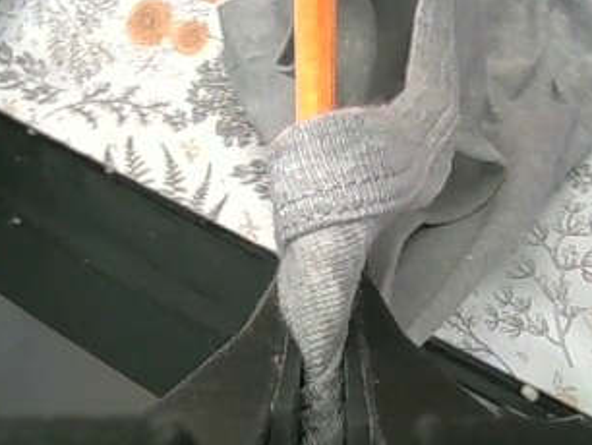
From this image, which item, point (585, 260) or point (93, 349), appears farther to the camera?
point (93, 349)

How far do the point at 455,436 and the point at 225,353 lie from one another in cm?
6.9

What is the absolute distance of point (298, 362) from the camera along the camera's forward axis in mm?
98

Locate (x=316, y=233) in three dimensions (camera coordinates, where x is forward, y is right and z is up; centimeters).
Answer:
(10.6, 0.3, -0.1)

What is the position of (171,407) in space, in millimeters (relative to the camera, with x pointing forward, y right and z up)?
(83, -13, -20)

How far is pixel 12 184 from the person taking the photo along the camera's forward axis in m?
0.613

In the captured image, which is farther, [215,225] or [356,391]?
[215,225]

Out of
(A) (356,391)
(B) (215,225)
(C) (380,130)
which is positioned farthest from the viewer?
(B) (215,225)

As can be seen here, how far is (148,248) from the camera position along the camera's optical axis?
22.07 inches

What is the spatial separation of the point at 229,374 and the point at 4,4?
0.636m

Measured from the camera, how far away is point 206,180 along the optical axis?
1.811 ft

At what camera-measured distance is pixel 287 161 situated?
10.7 centimetres

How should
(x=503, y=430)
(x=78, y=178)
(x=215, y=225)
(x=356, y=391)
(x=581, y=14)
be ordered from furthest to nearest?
1. (x=78, y=178)
2. (x=215, y=225)
3. (x=581, y=14)
4. (x=356, y=391)
5. (x=503, y=430)

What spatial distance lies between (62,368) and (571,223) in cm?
37.2

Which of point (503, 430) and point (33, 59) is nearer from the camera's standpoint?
point (503, 430)

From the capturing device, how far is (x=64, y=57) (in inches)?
24.23

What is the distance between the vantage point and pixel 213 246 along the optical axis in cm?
54.3

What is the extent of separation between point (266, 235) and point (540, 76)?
211 millimetres

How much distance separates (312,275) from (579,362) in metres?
0.386

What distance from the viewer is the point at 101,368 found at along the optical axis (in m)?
0.558

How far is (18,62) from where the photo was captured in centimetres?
63.1

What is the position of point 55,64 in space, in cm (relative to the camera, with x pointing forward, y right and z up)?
(61.7, -19.4, 12.8)

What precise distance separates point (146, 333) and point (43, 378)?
9.1 cm
